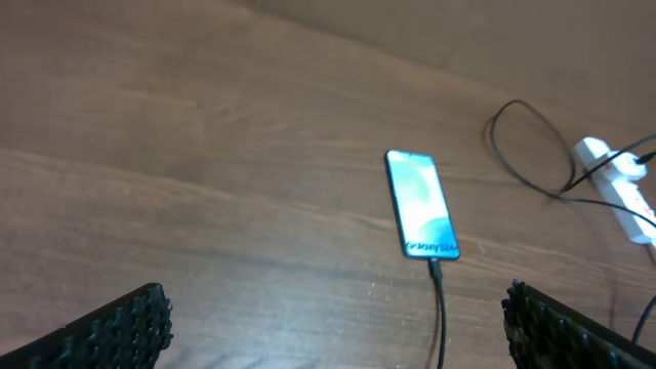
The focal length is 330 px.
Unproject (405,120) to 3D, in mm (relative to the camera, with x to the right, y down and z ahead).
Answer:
(122, -103, 533)

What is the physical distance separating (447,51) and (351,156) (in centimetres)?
34.2

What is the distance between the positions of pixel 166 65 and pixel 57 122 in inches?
5.88

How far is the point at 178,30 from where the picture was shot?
1.606ft

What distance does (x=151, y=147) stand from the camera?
370 mm

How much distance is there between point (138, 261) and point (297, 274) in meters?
0.15

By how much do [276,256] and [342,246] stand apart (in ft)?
0.25

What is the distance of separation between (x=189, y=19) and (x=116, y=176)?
0.30 metres

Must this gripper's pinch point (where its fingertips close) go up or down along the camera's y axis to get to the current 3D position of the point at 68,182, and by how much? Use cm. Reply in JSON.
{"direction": "up", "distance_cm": 3.6}

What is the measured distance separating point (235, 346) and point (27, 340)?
0.15 m

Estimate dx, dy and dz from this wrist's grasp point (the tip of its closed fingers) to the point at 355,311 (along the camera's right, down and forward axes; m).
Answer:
(0.028, 0.094, 0.243)

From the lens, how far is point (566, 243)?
48.9 centimetres

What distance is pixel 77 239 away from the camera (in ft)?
0.97

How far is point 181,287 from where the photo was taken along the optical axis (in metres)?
0.30

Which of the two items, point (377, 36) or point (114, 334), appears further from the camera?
point (377, 36)

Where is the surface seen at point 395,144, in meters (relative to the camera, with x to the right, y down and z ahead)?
(0.098, -0.061, 0.494)

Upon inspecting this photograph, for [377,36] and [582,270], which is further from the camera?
[377,36]

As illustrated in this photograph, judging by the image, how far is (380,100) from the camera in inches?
21.28

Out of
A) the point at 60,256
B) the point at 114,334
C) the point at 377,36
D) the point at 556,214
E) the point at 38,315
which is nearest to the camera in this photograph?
the point at 114,334

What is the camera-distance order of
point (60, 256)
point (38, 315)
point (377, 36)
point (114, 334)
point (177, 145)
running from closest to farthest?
point (114, 334)
point (38, 315)
point (60, 256)
point (177, 145)
point (377, 36)

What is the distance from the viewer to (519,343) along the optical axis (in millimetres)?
83

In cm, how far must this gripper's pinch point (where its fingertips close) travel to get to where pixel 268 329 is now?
23.8

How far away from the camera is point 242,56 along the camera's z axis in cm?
49.9

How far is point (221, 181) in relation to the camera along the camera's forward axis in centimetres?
37.3

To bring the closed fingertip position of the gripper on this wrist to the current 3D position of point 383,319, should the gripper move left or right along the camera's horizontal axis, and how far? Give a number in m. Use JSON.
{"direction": "right", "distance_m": 0.058}

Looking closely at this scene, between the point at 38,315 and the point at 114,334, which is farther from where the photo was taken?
the point at 38,315

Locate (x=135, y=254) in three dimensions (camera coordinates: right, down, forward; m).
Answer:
(-0.178, 0.064, 0.305)
